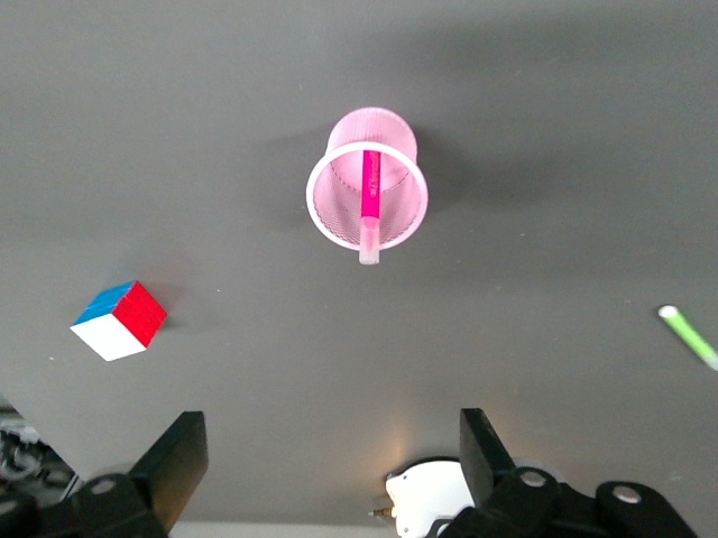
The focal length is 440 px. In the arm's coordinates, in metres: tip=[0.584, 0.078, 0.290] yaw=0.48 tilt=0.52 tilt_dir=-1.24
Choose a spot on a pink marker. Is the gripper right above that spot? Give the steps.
Pink marker: pixel (369, 206)
Where the gripper would land: (369, 195)
Offset right in the picture ≈ 0.000 m
Offset up in the picture ≈ -0.007 m
Picture right, in the arm's axes = (cos(yaw), sin(yaw)) = (cos(0.48), sin(0.48)) = (0.887, 0.462)
Picture up, in the arm's axes = (-sin(yaw), cos(yaw)) = (-0.462, 0.887)
Move = offset right × picture right + offset up × picture up = 0.000 × (0.887, 0.462) + (-0.007) × (-0.462, 0.887) = (0.003, -0.006) m
New position = tip + move = (0.584, 0.078) + (0.003, -0.006) = (0.587, 0.072) m
Length of the move = √(0.003² + (-0.006)²) = 0.007 m
Lined up (within 0.02 m)? 0.007 < 0.02, so yes
